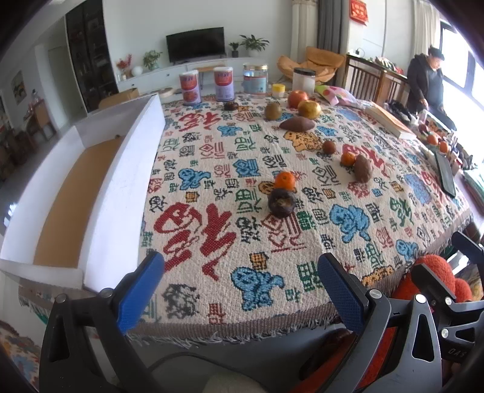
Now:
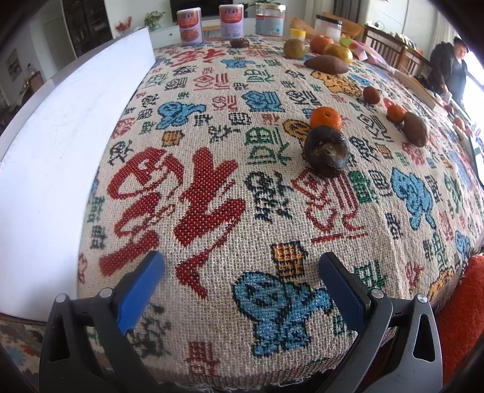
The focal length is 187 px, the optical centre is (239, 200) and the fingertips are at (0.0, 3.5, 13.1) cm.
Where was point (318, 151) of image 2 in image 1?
[274, 204]
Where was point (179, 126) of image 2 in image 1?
[195, 188]
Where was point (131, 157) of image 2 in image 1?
[166, 207]
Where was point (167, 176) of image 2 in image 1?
[192, 220]
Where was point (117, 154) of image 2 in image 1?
[155, 204]
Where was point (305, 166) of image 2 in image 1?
[269, 212]
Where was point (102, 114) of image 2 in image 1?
[141, 177]
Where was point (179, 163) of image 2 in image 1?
[198, 213]
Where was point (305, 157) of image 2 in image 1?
[269, 207]
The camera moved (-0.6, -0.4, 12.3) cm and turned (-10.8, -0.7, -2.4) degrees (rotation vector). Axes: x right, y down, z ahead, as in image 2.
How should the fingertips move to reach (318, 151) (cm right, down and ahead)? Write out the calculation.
Same point in image 1: (274, 204)
Lens distortion: too large to triangulate
Depth by eye ≈ 12.8 cm
Right of the camera ≈ 5.9 cm
Down from the camera ≈ -3.6 cm
From the fingertips = (right, down, depth) − fingertips = (5.9, -3.6, 12.8) − (0.0, 3.5, 13.1) = (5.9, -7.1, -0.3) cm
Is that point where the fingertips would close? no
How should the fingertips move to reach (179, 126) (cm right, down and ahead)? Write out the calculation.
Same point in image 1: (195, 188)
Lens distortion: too large to triangulate
Depth by eye ≈ 17.4 cm
Right of the camera ≈ -6.1 cm
Down from the camera ≈ -7.6 cm
From the fingertips = (right, down, depth) − fingertips = (-6.1, -7.6, 17.4) − (0.0, 3.5, 13.1) = (-6.1, -11.1, 4.3) cm
Is that point where the fingertips would close? no
